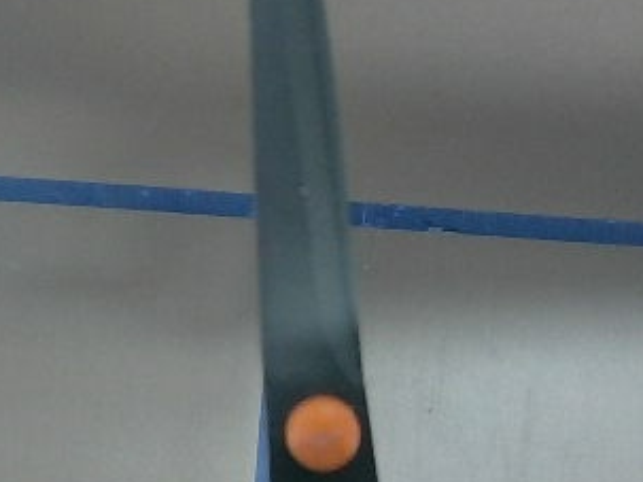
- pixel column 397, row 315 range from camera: 407 mm
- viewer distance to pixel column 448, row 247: 405 mm
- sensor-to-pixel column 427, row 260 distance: 405 mm
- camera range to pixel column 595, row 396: 420 mm
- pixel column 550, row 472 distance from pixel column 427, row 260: 105 mm
